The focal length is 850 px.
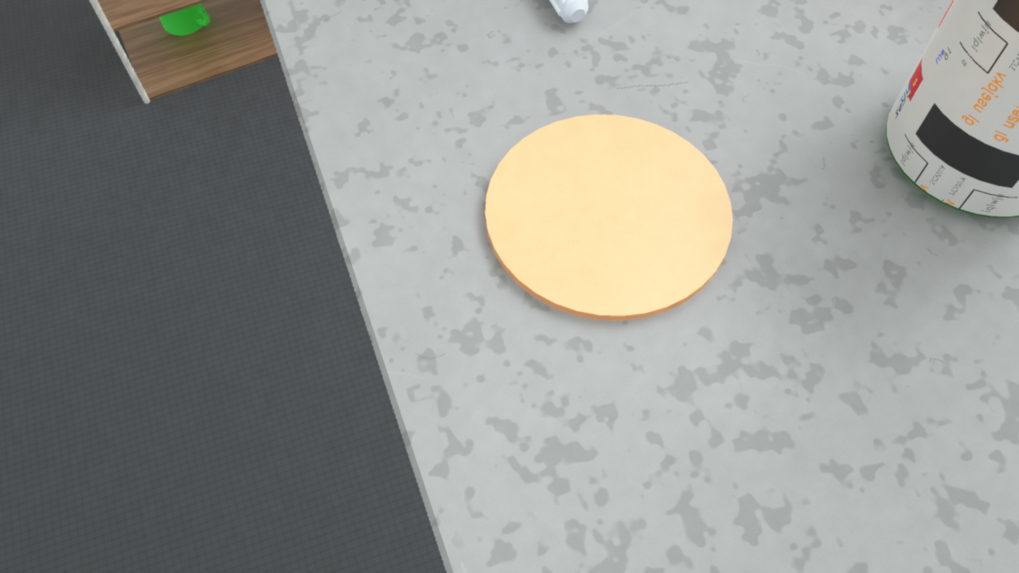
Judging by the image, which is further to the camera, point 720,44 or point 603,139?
point 720,44

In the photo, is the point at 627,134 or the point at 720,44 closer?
the point at 627,134

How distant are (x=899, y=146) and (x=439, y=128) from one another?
0.191 m

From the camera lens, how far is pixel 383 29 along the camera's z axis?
1.302 ft

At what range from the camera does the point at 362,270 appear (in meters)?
0.329

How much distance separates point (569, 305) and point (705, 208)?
0.235 ft

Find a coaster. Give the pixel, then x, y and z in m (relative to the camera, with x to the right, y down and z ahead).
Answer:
(608, 217), at (0.039, -0.027, 0.337)

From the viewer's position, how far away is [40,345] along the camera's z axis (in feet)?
4.341

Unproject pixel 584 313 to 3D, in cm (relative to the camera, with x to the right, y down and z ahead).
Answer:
(2.8, 1.0, 31.6)

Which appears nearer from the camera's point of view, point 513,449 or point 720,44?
point 513,449

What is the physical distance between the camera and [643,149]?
0.355m

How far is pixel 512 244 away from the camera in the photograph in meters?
0.330

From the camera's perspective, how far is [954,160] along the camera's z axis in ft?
1.058

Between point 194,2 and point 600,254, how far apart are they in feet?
4.478

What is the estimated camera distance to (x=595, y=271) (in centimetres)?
32.4

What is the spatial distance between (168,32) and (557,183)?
61.31 inches

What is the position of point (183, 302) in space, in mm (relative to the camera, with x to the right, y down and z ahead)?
(-523, 25, 1362)

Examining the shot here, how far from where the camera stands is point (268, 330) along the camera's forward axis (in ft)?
4.382
